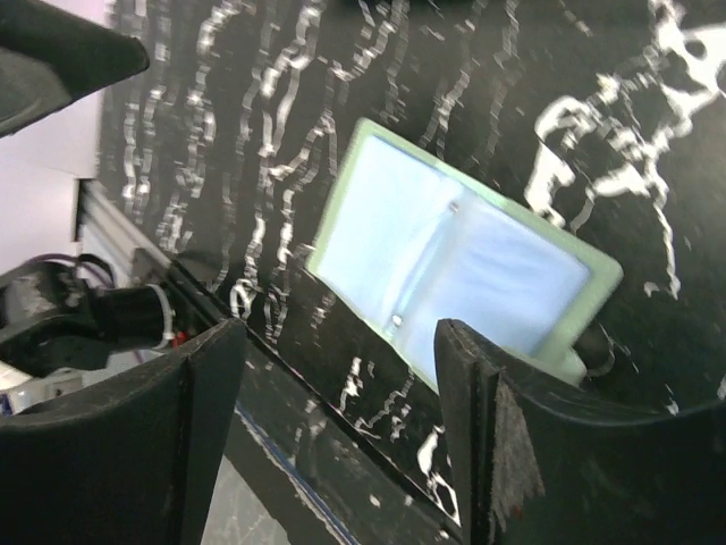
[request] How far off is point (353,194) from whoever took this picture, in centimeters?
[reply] Around 27 cm.
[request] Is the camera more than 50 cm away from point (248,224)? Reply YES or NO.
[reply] NO
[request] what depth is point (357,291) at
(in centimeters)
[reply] About 27 cm.
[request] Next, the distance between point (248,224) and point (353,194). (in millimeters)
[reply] 119 mm
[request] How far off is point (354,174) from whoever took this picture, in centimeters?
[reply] 27 cm or so.
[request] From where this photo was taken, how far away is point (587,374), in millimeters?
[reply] Its depth is about 189 mm.
